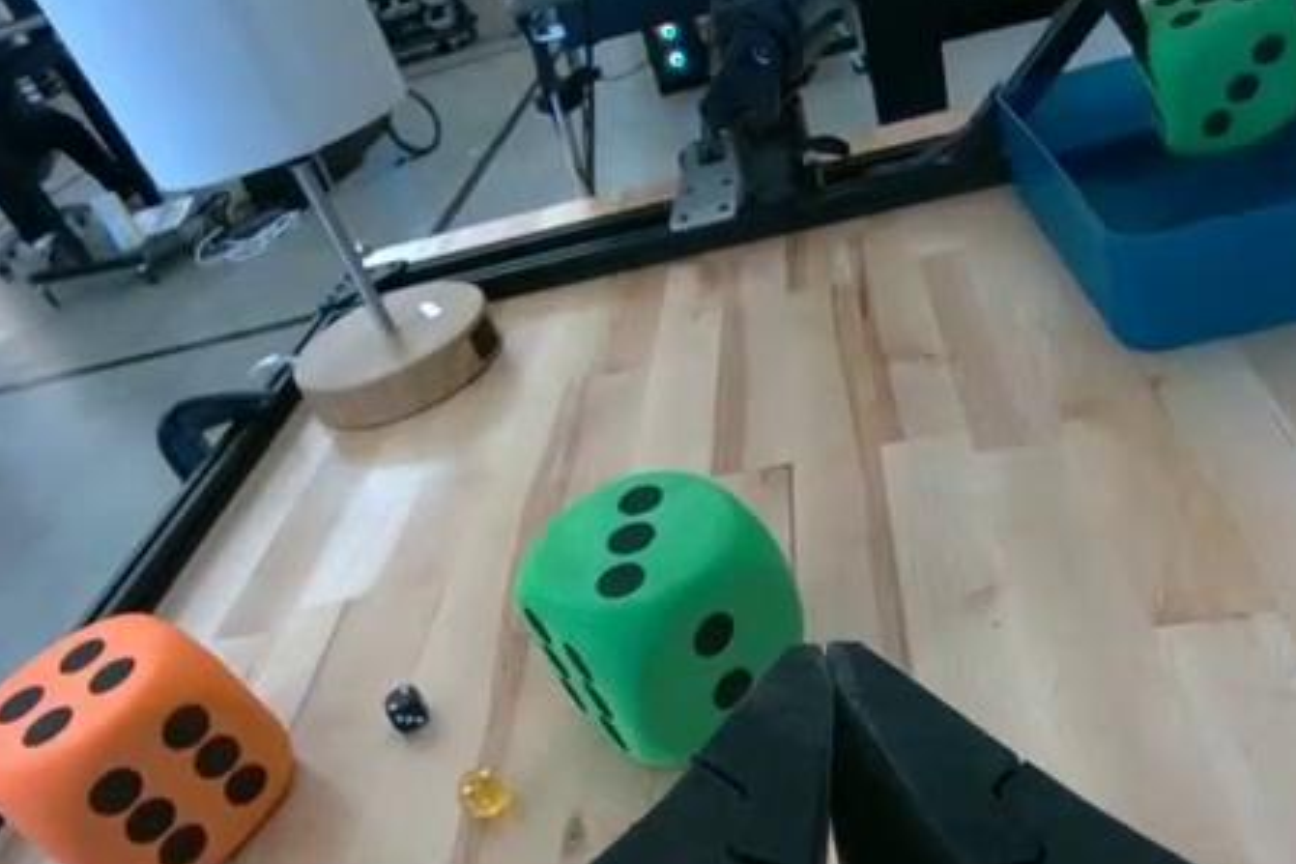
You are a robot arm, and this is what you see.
### if the fingers only open to 17 centimetres, is the orange die at pixel (126,755) narrow enough for them? (yes/no)
Yes

### Direction check: does moving the orange die at pixel (126,755) to the bright green die at pixel (1233,59) mean going left or right in the image?
Right

### To reach where the orange die at pixel (126,755) sits, must the bright green die at pixel (1233,59) move closer to the camera or farther from the camera?
Closer

### If the robot picked up the orange die at pixel (126,755), which way would it have to carry it in the image to reach the bright green die at pixel (1233,59), down or up?
Up

